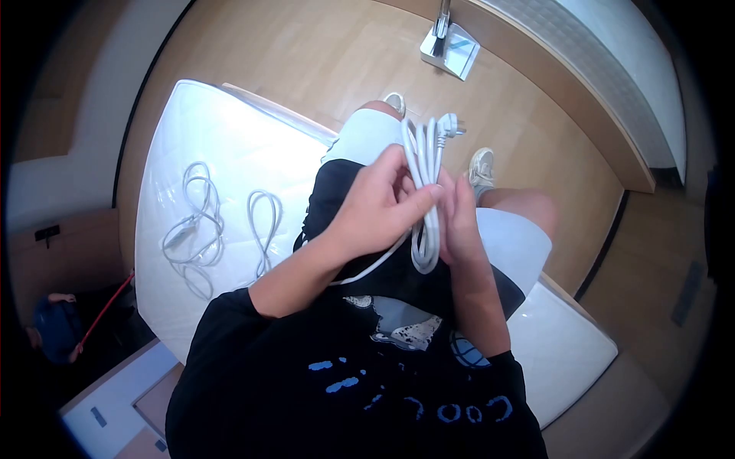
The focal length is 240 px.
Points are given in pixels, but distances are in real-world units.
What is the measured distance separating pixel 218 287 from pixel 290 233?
301mm

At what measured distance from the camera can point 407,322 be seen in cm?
30.3

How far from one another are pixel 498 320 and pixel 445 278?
10.9 cm

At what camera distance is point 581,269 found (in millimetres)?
1179

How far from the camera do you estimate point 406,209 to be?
215 millimetres

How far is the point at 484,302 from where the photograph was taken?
0.895 ft

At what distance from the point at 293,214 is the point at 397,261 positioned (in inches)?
10.66

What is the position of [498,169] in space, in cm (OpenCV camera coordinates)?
(53.0, -22.2, 81.7)

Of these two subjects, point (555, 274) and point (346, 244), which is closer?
point (346, 244)

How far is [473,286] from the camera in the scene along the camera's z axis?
273 millimetres

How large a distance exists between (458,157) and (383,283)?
2.328 feet

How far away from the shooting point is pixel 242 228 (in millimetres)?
515

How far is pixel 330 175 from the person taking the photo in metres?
0.39

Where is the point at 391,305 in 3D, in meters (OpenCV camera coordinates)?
(0.036, 0.111, 0.310)

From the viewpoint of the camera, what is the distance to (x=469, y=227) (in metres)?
0.23

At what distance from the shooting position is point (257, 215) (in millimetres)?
514

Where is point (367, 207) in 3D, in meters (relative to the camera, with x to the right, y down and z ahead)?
(0.002, -0.016, 0.215)

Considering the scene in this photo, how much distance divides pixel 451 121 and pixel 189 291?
2.806ft

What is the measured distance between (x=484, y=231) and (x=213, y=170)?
0.64m
